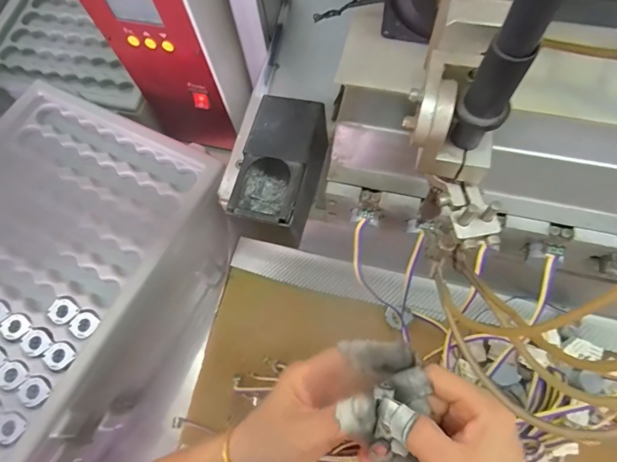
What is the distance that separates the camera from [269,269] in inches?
18.23

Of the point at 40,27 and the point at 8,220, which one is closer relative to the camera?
the point at 8,220

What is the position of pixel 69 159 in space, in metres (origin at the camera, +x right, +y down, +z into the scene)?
(-0.285, -0.086, 0.464)

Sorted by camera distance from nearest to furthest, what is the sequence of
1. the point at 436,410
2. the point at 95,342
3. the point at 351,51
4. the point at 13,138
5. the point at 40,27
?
the point at 436,410, the point at 351,51, the point at 95,342, the point at 13,138, the point at 40,27

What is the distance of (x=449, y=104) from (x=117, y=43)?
404 mm

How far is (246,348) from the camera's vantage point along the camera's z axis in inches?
17.10

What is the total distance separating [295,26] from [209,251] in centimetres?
28.1

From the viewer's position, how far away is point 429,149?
18.6 centimetres

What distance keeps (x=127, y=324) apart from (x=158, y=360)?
114 mm

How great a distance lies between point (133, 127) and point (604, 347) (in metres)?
0.572

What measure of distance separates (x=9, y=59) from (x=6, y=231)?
0.355 meters

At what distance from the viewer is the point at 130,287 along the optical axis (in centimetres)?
38.9

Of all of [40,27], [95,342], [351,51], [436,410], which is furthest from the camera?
[40,27]

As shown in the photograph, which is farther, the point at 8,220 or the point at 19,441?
the point at 8,220

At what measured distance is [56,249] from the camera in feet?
1.358

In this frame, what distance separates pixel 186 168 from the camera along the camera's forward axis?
1.481ft

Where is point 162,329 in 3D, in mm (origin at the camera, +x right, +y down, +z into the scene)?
(-173, 117, 463)

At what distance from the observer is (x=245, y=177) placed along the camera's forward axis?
33.0 cm

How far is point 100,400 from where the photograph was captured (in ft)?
1.313

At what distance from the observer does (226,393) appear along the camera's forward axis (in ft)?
1.364

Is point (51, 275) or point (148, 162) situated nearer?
point (51, 275)

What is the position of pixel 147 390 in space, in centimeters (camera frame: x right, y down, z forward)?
(-19.9, 19.6, 48.3)

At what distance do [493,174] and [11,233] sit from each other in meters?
0.511
